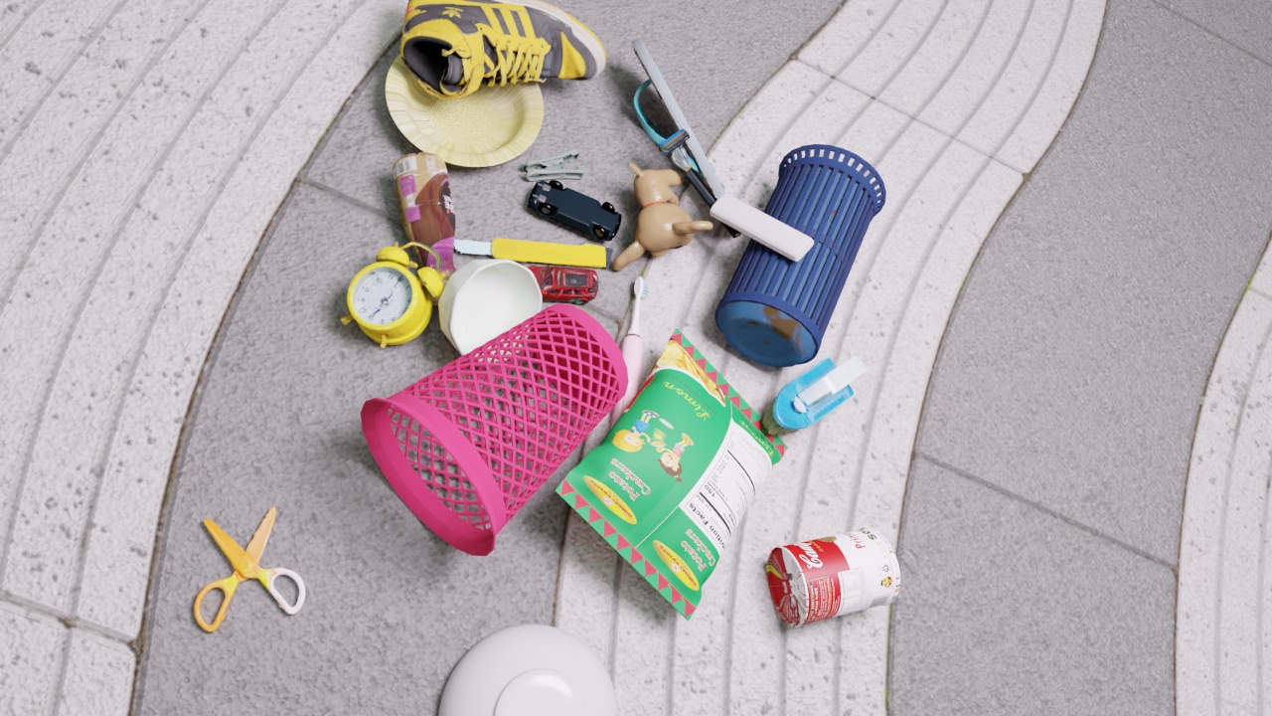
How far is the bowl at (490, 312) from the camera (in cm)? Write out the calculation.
Edge pixels: (440, 328), (534, 274)
Actual size across the view ≈ 11.7 cm
Size in pixels = sqrt((534 - 440)^2 + (328 - 274)^2) = 108 px
Focal length ≈ 910 px
Depth = focal length * actual size / size in pixels = 910 * 11.7 / 108 = 98.6 cm
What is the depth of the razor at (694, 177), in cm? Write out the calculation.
Edge pixels: (665, 140), (740, 233)
Actual size across the view ≈ 14.4 cm
Size in pixels = sqrt((740 - 665)^2 + (233 - 140)^2) = 119 px
Depth = focal length * actual size / size in pixels = 910 * 14.4 / 119 = 110.1 cm
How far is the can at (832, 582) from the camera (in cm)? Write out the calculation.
Edge pixels: (769, 590), (898, 562)
Actual size across the view ≈ 14.5 cm
Size in pixels = sqrt((898 - 769)^2 + (590 - 562)^2) = 132 px
Depth = focal length * actual size / size in pixels = 910 * 14.5 / 132 = 100.0 cm
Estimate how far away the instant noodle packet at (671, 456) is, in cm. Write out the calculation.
Edge pixels: (741, 397), (620, 555)
Actual size across the view ≈ 21.5 cm
Size in pixels = sqrt((741 - 620)^2 + (555 - 397)^2) = 199 px
Depth = focal length * actual size / size in pixels = 910 * 21.5 / 199 = 98.3 cm
